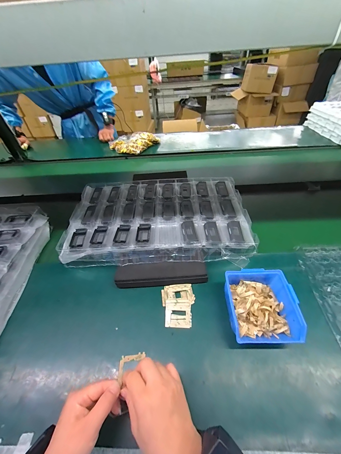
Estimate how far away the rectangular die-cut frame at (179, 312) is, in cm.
41.8
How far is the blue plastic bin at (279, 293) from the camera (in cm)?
39.3
